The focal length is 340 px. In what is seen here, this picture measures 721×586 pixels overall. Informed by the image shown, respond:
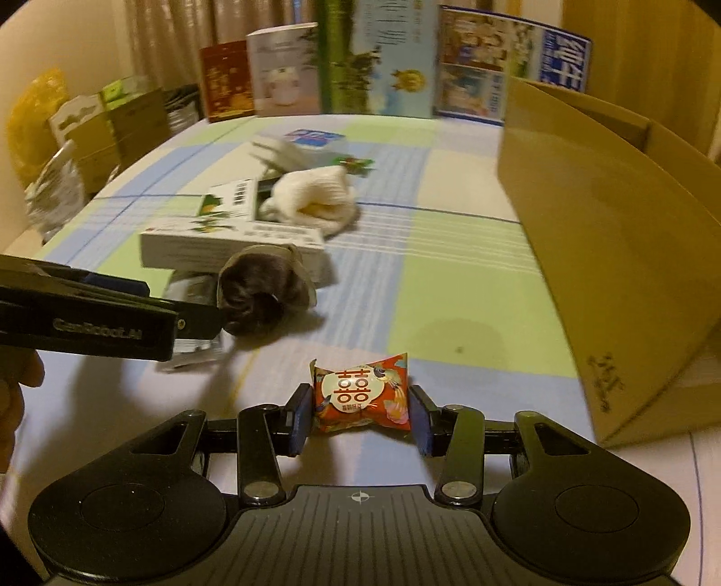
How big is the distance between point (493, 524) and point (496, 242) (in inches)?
10.18

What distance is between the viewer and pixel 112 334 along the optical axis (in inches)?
3.97

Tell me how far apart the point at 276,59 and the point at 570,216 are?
56.2 cm

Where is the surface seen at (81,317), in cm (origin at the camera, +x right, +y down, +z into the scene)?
(-9.8, 0.2, 8.8)

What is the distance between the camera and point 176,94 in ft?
3.71

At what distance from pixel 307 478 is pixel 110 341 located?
10.4cm

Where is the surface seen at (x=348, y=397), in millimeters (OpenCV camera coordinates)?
(-5, 35, 135)

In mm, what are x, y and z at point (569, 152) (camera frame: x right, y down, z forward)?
(138, -105, 173)

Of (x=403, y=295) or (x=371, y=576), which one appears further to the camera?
(x=403, y=295)

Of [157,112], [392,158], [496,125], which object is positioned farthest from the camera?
[157,112]

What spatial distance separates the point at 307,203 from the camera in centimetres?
25.1

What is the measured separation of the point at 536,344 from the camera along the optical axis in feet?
0.63

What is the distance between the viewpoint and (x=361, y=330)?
20.4cm

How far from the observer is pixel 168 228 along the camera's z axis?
19.0 cm

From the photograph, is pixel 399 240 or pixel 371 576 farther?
pixel 399 240

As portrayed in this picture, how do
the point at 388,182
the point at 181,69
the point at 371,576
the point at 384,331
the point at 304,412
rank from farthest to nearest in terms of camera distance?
the point at 181,69 → the point at 388,182 → the point at 384,331 → the point at 304,412 → the point at 371,576

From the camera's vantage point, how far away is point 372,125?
492 mm

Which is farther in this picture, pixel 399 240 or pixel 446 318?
pixel 399 240

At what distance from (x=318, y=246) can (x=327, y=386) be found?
109mm

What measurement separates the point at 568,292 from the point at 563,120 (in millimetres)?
120

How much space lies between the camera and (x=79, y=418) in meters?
0.15

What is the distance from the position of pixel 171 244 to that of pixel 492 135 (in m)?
0.51

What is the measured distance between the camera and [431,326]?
20.6 centimetres
